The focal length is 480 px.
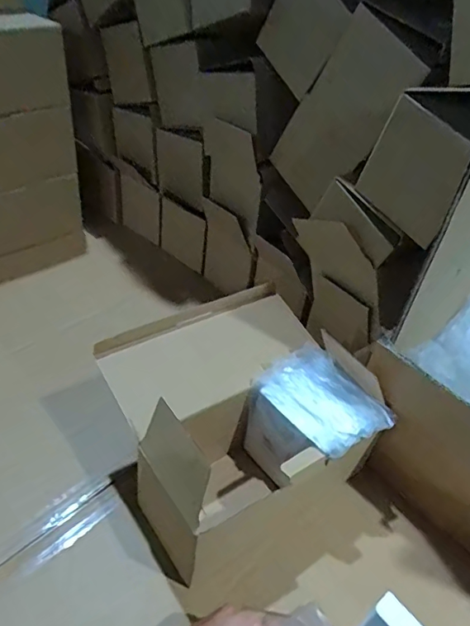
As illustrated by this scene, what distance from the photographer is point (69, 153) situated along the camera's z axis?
813 millimetres

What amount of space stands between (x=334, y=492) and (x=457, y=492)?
0.360ft

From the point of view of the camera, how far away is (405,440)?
1.443 ft

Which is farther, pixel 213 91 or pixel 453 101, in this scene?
pixel 213 91

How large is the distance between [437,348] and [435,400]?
0.087 metres

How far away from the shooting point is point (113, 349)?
16.66 inches

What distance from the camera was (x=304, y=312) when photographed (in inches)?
22.61

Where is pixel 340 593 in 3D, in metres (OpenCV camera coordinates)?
(0.090, 0.240, 0.406)

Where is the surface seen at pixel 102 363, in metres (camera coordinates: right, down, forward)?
(-0.118, 0.045, 0.425)

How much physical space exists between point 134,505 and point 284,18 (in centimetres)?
49.5

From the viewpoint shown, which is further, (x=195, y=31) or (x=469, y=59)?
(x=195, y=31)

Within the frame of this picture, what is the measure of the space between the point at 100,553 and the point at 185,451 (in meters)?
0.143

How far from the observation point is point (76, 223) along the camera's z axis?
0.775 metres

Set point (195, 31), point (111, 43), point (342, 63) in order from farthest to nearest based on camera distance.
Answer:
point (111, 43) > point (195, 31) > point (342, 63)

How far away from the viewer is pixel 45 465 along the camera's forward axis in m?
0.780

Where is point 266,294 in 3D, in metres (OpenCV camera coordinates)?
(0.034, -0.020, 0.513)

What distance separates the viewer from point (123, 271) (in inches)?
28.86

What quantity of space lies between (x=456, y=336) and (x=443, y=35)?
0.870 feet

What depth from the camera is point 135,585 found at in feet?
1.275

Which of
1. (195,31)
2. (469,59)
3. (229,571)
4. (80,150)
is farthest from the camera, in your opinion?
(80,150)

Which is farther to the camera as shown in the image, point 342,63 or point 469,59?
point 342,63

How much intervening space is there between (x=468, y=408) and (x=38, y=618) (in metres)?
0.377

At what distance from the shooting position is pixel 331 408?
0.439 meters
